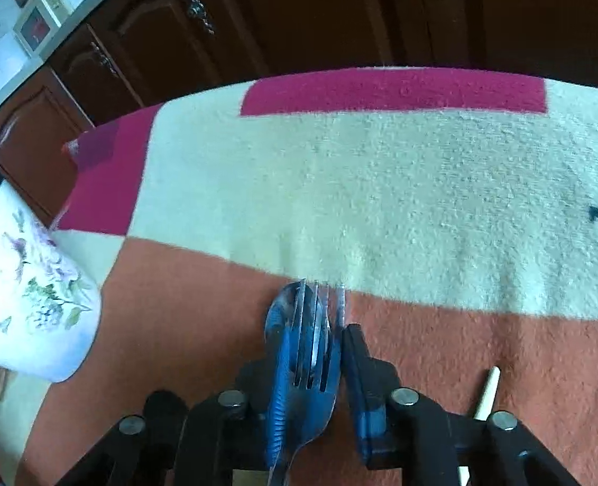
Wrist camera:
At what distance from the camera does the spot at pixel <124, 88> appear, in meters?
About 0.794 m.
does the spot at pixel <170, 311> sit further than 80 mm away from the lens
yes
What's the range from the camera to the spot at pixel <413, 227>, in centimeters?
About 13.1 cm.
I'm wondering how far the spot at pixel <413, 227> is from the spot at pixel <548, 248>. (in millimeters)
Somewhere around 59 mm.
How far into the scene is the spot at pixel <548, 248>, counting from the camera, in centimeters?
That's 10.0 cm.
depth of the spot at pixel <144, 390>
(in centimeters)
Somewhere near 14.8 cm.
